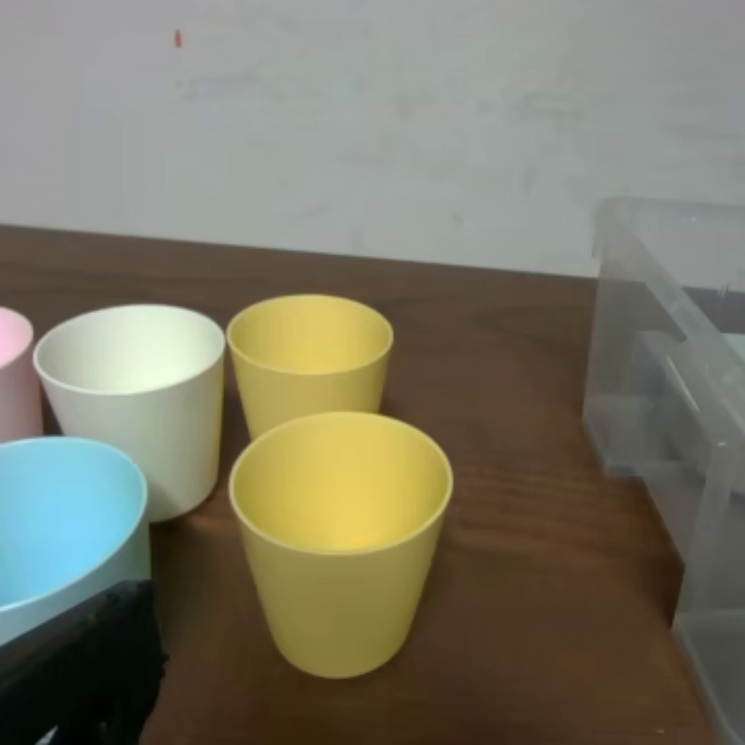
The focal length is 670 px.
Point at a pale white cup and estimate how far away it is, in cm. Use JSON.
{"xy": [129, 359], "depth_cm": 32.5}
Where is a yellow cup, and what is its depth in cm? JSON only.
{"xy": [342, 479], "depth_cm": 27.3}
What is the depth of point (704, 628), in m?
0.276
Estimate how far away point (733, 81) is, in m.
0.528
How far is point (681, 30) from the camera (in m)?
0.508
